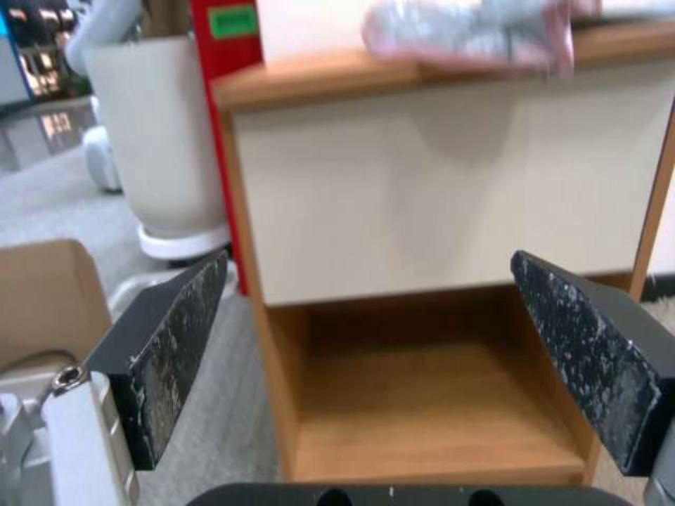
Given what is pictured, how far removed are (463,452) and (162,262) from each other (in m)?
1.002

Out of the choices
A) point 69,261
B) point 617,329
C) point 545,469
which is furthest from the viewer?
point 69,261

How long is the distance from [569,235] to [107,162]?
1.908m

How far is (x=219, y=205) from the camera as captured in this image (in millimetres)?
977

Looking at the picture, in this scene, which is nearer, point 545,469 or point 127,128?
point 545,469

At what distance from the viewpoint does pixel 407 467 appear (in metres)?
0.438

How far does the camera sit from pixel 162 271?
106.6 cm

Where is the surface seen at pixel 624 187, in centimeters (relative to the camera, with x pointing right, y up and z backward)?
(24.9, 4.4, -29.3)

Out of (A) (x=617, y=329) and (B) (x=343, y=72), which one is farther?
(B) (x=343, y=72)

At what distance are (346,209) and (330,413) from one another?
0.960 feet

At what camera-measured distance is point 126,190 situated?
937mm

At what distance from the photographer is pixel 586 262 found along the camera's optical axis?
319 mm

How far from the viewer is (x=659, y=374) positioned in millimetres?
69

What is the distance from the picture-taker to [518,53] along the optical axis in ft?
0.742

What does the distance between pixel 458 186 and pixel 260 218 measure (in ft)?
0.579

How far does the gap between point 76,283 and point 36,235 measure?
1.042m

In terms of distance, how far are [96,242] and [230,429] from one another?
41.71 inches

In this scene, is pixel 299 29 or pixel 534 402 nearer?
pixel 534 402

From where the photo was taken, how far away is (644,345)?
0.075 m

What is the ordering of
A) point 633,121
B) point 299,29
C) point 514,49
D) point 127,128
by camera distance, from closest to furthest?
1. point 514,49
2. point 633,121
3. point 299,29
4. point 127,128

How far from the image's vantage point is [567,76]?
26.4 centimetres

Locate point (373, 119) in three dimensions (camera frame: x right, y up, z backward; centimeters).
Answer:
(2.9, 8.3, -27.9)

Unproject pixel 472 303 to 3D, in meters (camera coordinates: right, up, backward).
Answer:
(0.267, -0.073, -0.680)
